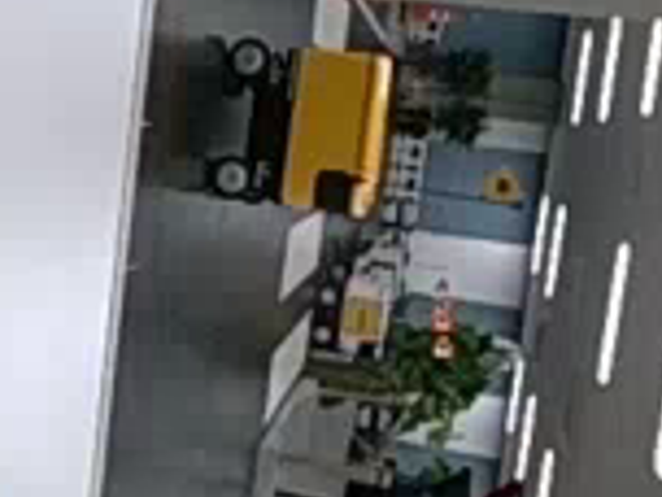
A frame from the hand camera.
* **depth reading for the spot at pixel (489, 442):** 12.4 m
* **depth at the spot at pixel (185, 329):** 4.3 m
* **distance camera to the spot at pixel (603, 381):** 8.7 m
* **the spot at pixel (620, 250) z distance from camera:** 8.9 m
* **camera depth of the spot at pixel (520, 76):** 13.2 m
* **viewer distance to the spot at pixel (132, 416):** 3.6 m
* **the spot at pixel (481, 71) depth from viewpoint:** 13.3 m
